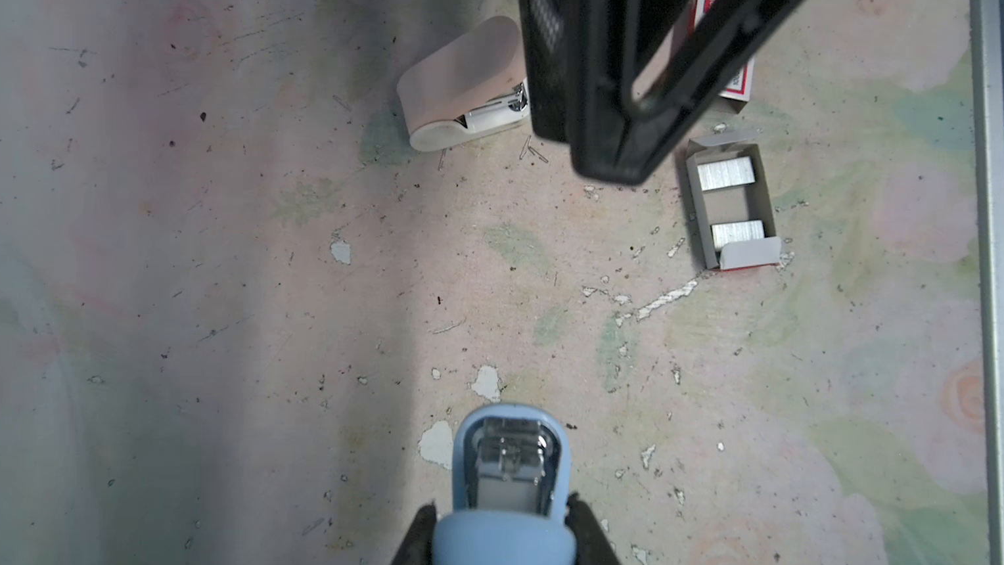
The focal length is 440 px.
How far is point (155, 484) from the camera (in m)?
0.214
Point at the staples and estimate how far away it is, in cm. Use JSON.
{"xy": [725, 173], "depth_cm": 21.1}
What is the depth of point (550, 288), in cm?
21.4
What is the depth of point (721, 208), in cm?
21.3
